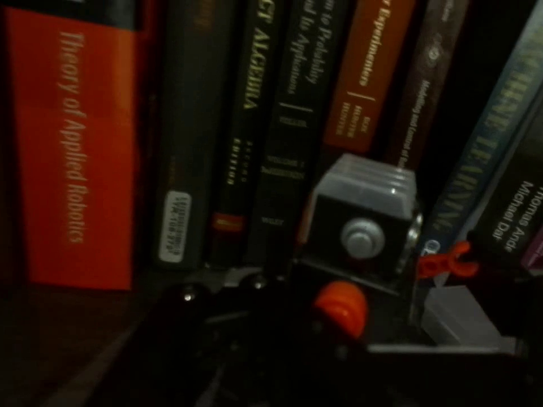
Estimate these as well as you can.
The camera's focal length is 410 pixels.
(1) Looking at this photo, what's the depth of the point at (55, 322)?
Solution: About 20.1cm from the camera.
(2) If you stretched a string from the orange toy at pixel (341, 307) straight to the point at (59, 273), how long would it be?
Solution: About 16.8cm apart.
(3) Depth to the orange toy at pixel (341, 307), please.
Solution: 11.3cm from the camera.
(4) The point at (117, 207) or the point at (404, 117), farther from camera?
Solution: The point at (404, 117) is the more distant one.
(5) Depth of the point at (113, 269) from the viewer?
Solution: Its depth is about 22.3cm.
